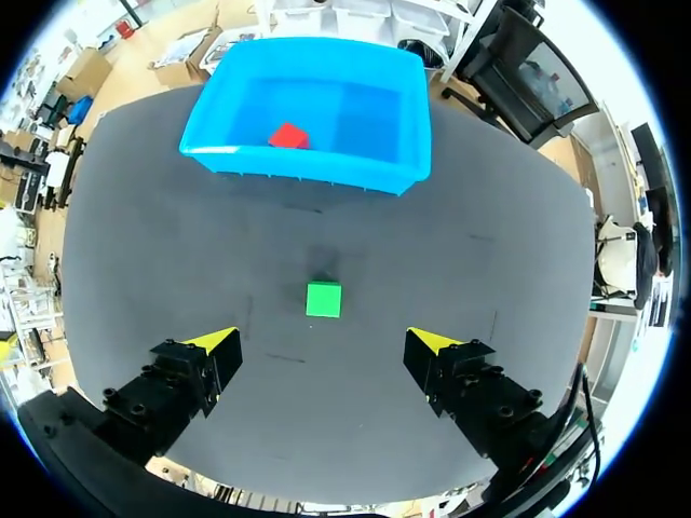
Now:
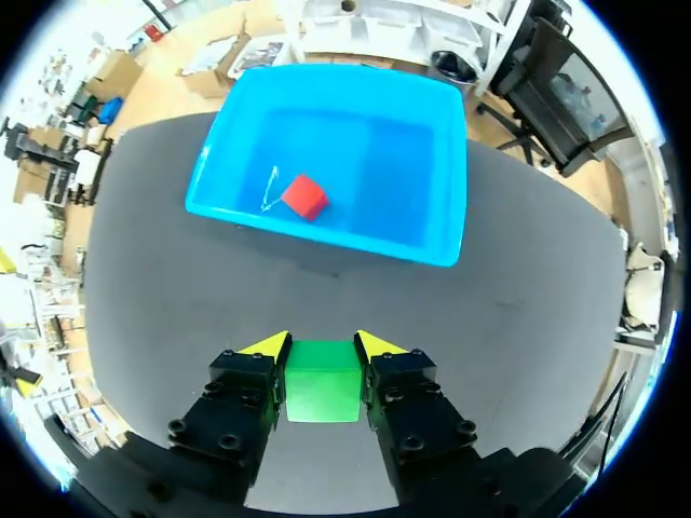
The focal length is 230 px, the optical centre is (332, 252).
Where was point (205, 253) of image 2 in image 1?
[190, 206]
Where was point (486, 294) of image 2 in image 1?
[459, 226]
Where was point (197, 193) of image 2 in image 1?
[191, 138]
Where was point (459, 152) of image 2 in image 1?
[421, 100]
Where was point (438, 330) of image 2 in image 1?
[419, 259]
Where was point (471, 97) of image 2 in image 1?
[437, 83]
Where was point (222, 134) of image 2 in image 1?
[213, 94]
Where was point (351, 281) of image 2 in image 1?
[333, 215]
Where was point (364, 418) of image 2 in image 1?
[358, 360]
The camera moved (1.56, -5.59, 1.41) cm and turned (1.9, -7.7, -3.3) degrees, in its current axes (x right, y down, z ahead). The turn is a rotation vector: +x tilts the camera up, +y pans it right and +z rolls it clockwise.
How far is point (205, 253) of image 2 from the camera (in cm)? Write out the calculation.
In image 1: (190, 206)
Lens distortion: too large to triangulate
Depth by eye ≈ 23.6 cm
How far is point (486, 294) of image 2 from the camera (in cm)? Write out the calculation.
In image 1: (459, 226)
Lens distortion: too large to triangulate
Depth by eye ≈ 19.5 cm
